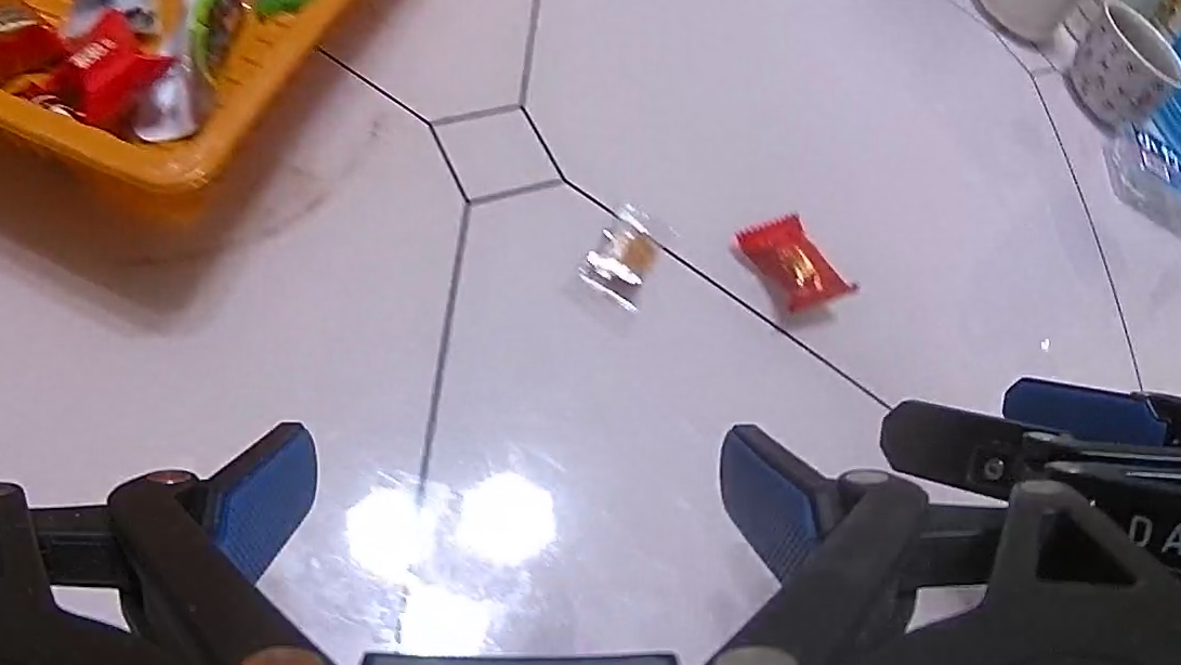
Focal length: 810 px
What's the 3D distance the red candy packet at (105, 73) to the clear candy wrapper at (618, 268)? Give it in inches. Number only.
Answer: 8.7
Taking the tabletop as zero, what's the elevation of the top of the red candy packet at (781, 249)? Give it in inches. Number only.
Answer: 0.7
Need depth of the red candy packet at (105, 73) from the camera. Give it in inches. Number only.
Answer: 11.2
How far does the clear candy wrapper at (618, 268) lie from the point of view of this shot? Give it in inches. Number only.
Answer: 12.6
